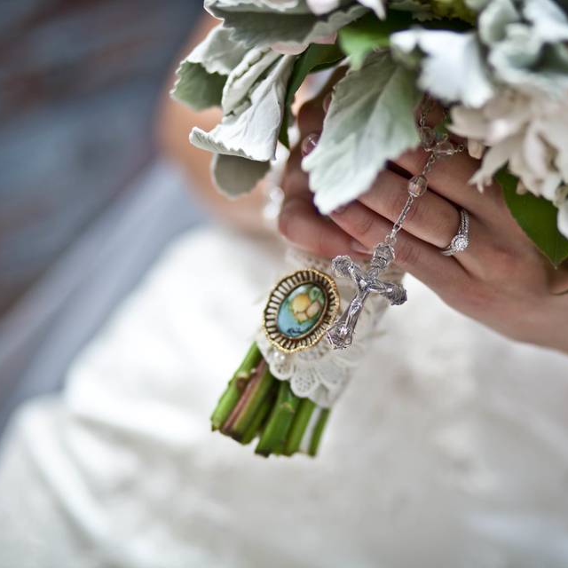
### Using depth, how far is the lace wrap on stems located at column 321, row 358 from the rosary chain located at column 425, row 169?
about 7.6 cm

